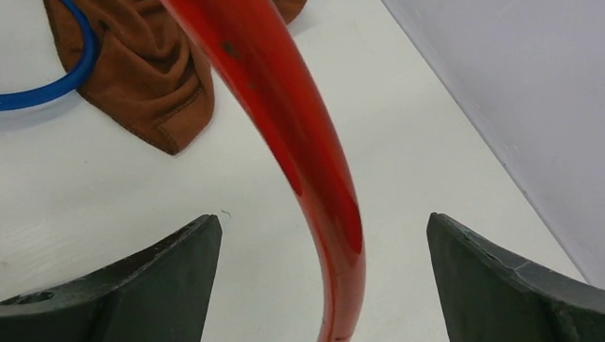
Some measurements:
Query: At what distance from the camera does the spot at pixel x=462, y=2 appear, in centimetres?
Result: Roughly 56 centimetres from the viewpoint.
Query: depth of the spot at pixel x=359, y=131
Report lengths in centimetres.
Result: Somewhere near 48 centimetres.
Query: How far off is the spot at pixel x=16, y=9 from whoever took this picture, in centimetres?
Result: I'd say 37 centimetres.
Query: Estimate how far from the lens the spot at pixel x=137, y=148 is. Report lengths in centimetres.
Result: Its depth is about 36 centimetres.
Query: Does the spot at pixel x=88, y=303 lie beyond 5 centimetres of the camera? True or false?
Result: True.
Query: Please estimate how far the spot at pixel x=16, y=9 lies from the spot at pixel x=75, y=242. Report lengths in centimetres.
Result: Estimated: 22 centimetres.
